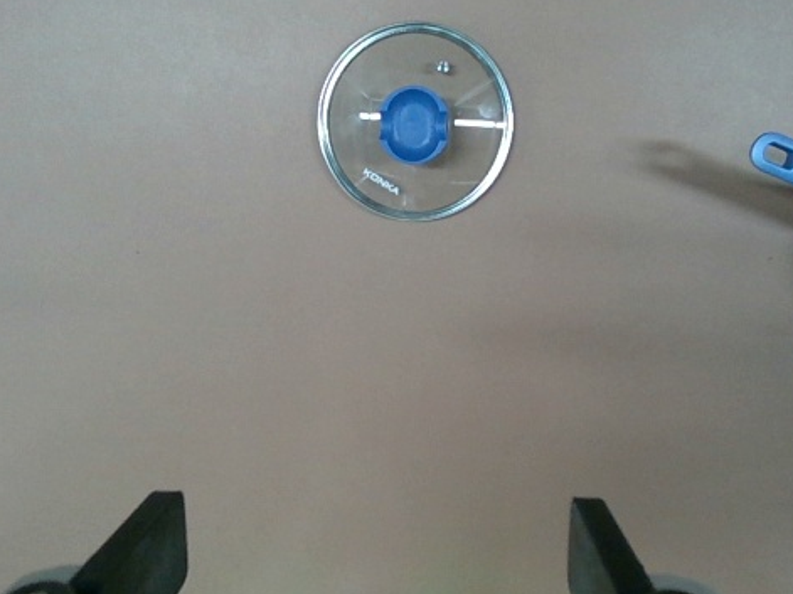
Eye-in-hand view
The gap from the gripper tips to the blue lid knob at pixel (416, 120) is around 41 centimeters.
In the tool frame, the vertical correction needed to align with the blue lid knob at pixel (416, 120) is 17 centimeters up.
